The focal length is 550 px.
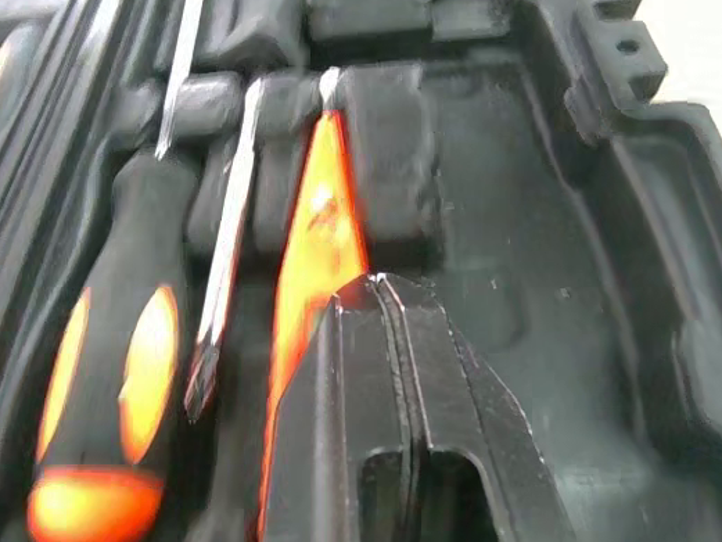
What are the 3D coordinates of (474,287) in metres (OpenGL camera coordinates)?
(0.024, -0.004, -0.120)

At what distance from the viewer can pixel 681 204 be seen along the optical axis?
0.107 m

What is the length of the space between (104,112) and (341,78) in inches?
2.46

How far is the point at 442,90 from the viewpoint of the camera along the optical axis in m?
0.156

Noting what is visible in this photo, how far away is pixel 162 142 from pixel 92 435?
0.076 m

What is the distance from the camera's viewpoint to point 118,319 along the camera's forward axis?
101 millimetres

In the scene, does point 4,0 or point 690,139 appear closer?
point 690,139

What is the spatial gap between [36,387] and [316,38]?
0.117m

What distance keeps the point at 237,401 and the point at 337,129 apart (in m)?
0.066

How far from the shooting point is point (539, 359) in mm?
110

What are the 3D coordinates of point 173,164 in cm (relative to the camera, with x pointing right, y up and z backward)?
(-4.4, 2.5, -12.8)

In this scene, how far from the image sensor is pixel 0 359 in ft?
0.327

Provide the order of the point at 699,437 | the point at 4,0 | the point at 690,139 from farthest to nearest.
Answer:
the point at 4,0, the point at 690,139, the point at 699,437

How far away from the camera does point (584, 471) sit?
9.6 centimetres

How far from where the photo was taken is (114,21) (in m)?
0.153

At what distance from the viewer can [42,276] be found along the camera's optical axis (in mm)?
111

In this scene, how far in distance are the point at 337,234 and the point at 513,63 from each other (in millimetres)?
84

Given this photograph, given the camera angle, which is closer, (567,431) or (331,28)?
(567,431)

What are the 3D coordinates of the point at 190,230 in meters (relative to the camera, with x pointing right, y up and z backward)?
(-0.038, 0.009, -0.121)

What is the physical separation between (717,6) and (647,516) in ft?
0.504

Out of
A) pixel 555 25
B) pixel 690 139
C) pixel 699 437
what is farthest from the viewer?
pixel 555 25

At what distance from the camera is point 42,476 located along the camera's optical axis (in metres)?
0.087
